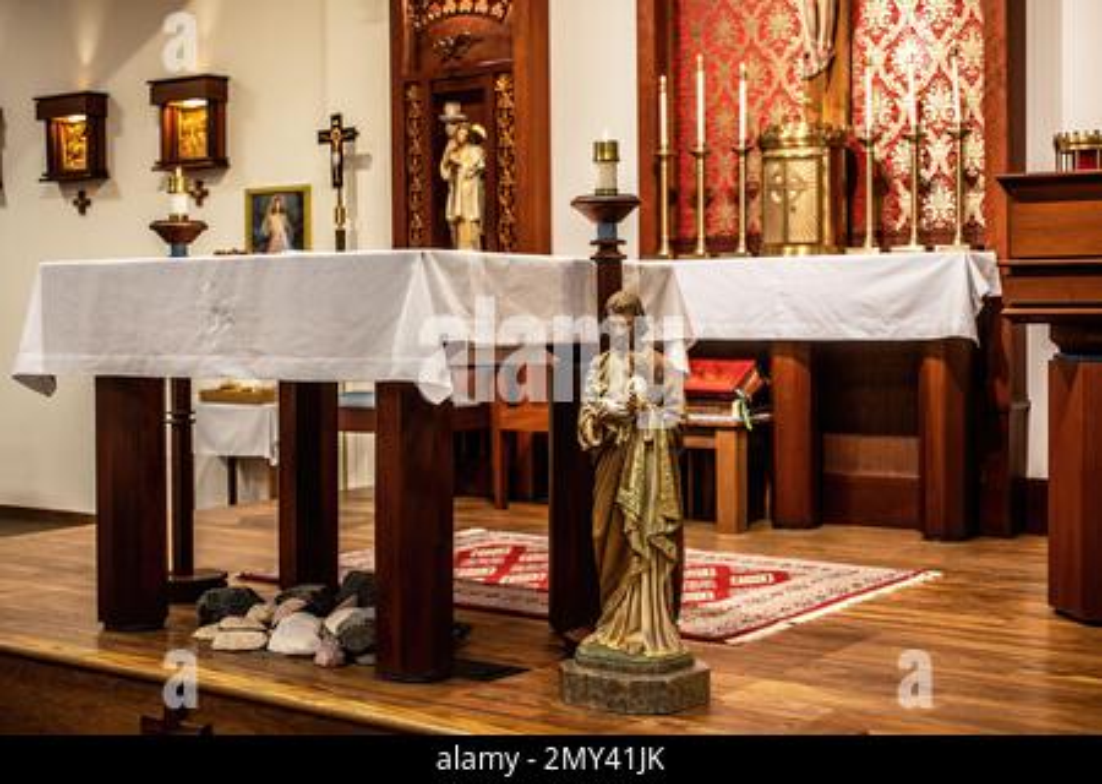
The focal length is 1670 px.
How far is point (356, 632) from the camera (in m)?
4.129
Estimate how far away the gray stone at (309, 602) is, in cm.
471.9
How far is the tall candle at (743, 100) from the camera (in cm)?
699.6
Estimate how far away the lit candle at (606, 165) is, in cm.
402.3
